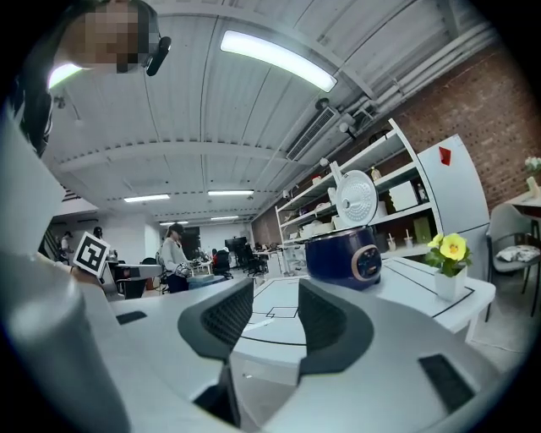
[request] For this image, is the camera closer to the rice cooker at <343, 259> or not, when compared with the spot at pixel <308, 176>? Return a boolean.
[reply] true
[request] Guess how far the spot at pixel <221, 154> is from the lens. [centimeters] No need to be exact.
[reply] The camera is 204 centimeters from the spot at pixel <221, 154>.
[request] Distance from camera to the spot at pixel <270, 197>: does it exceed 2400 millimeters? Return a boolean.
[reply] true
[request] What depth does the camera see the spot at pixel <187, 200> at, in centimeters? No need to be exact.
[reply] Somewhere near 373 centimeters.
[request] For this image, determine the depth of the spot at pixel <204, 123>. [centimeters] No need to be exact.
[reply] 154 centimeters, roughly.
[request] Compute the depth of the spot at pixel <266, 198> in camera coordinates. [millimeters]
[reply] Depth: 5081 millimeters.
